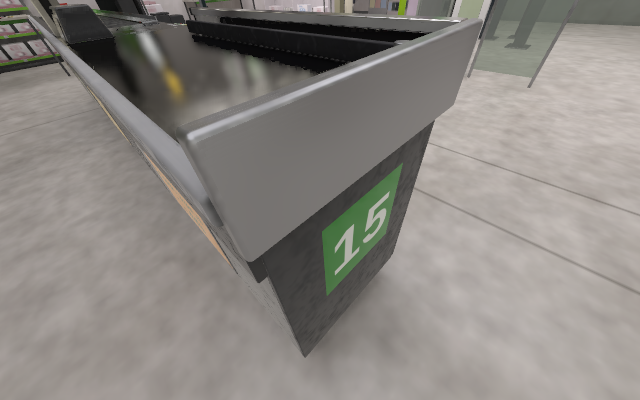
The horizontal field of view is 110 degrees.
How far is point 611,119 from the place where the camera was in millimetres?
2045

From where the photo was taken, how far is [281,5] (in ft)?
25.27

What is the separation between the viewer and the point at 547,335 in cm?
89.2

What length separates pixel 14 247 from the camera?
1350mm

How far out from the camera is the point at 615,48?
3602mm

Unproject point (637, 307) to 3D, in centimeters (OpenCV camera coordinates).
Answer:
(132.2, 44.8, 94.6)

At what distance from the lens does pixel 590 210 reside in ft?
4.34

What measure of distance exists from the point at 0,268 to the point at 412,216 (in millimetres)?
2331

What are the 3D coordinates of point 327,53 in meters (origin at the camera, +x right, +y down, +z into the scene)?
(0.020, -0.393, 0.609)

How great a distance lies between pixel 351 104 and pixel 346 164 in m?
0.09

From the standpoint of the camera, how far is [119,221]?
1.46 meters

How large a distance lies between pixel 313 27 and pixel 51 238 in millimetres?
1917

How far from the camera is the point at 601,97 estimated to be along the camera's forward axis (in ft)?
7.79

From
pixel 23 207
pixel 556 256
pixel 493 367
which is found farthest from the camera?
pixel 23 207

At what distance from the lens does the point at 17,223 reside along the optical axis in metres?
1.49

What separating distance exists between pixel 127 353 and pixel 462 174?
208.3 cm

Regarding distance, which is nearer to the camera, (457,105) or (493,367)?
(493,367)

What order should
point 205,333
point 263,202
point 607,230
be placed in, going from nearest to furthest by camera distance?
point 263,202, point 205,333, point 607,230

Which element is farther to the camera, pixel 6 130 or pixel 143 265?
pixel 6 130

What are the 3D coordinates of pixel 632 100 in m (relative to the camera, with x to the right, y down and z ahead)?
(3.149, -1.003, 2.289)

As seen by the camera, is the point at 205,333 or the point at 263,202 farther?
the point at 205,333

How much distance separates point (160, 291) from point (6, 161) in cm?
243.7

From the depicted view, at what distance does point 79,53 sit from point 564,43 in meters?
6.44
